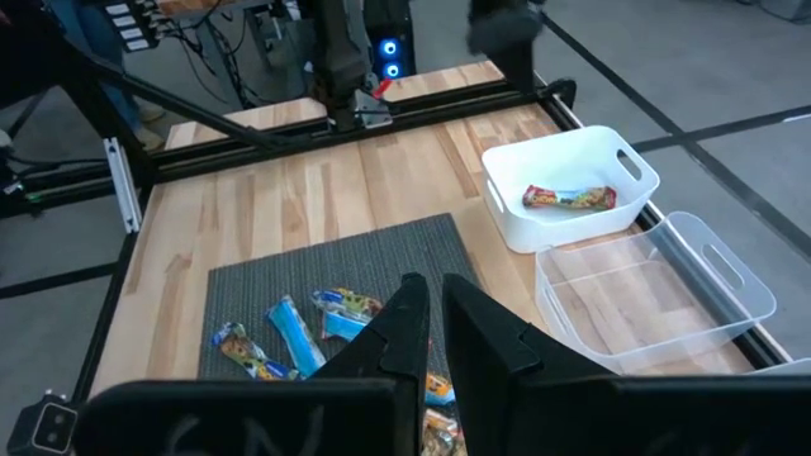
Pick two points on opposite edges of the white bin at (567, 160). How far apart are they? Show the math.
True size: about 15.3 cm
Opposite edges: (558, 134), (583, 238)
Size in the image = sqrt((583 - 558)^2 + (238 - 134)^2) = 107 px
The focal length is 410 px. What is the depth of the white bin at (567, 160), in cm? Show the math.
Depth = focal length * true size / size in the image = 410 * 15.3 / 107 = 58.6 cm
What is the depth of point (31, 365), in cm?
145.3
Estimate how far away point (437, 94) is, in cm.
79.8
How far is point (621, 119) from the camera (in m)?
2.084
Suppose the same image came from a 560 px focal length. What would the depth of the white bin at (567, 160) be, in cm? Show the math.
Depth = focal length * true size / size in the image = 560 * 15.3 / 107 = 80.1 cm
